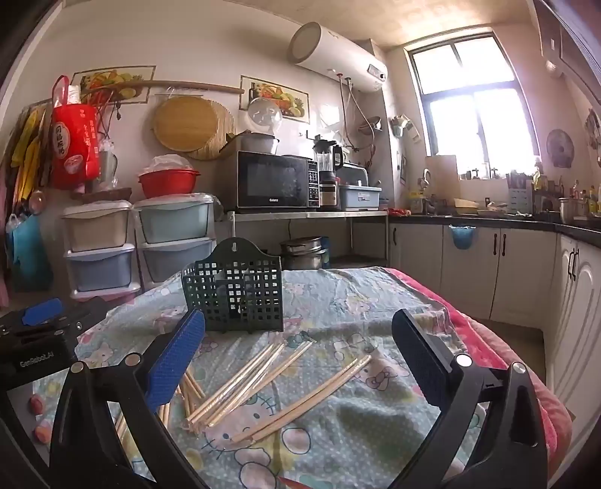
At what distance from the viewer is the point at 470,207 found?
133.2 centimetres

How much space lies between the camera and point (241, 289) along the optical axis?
1.212ft

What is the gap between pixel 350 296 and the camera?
533 mm

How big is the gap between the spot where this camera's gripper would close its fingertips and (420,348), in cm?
7.2

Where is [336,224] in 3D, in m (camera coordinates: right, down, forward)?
(0.299, -0.182, 1.805)

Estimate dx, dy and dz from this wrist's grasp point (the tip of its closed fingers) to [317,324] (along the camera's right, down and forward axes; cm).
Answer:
(3.3, 10.1, 26.7)

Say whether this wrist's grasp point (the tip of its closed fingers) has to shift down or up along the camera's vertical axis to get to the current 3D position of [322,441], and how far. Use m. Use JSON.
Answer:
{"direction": "down", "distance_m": 0.135}

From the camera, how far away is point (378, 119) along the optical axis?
1707 mm

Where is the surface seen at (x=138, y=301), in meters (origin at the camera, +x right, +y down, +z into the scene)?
(-0.405, 0.136, 0.470)

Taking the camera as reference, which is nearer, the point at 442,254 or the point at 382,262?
the point at 442,254

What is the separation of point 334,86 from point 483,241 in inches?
68.22

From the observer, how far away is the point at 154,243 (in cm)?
78.5

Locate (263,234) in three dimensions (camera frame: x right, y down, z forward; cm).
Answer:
(-21.9, -8.0, 142.1)

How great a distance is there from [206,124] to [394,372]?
137.2 cm

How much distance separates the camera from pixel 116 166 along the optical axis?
86.2cm

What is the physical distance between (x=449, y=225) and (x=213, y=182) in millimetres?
1441

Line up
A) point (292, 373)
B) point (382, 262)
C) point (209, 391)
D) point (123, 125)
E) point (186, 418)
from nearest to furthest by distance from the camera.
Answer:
point (186, 418)
point (209, 391)
point (292, 373)
point (123, 125)
point (382, 262)

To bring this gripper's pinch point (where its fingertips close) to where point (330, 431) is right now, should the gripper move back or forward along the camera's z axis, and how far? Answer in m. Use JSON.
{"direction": "forward", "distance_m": 0.031}

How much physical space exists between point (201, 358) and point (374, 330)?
10.84 inches

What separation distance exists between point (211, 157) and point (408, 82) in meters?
2.051

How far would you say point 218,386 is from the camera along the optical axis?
22.9 cm

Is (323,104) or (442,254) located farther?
(323,104)

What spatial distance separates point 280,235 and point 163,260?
2.684ft

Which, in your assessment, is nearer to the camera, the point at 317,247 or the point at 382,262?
the point at 317,247

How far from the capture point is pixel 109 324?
345 millimetres

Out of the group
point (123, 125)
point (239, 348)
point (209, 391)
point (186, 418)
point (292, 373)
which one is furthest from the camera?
point (123, 125)

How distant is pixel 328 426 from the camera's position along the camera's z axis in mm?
167
